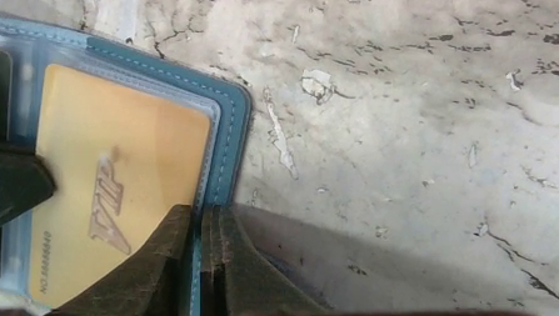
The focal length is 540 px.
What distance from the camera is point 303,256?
14.2cm

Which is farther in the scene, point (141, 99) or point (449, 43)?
point (141, 99)

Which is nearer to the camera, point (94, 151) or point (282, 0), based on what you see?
point (282, 0)

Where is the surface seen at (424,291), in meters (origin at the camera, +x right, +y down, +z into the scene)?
(0.033, 0.031, 0.129)

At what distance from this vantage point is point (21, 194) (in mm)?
157

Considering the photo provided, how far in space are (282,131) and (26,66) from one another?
0.269 feet

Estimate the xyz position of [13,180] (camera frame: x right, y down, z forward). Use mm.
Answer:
(-80, 7, 155)

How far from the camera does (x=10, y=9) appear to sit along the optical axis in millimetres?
179

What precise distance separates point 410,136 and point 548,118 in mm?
27

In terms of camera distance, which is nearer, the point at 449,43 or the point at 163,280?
the point at 163,280

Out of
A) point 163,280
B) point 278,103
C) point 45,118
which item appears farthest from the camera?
point 45,118

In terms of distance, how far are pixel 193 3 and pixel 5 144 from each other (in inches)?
2.90

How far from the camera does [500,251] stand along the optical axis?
11.9cm

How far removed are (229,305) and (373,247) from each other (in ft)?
0.198

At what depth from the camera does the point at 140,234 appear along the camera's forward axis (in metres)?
0.159

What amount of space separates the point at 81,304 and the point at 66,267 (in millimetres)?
100

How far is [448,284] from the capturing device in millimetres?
126

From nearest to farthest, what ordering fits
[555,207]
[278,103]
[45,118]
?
[555,207] → [278,103] → [45,118]

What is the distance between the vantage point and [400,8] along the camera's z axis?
0.118 meters

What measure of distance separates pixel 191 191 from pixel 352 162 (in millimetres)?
46

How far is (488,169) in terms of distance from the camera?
0.117 m

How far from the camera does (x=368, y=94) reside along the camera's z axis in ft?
0.411

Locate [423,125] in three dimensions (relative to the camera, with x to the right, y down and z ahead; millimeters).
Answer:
(31, -7, 121)
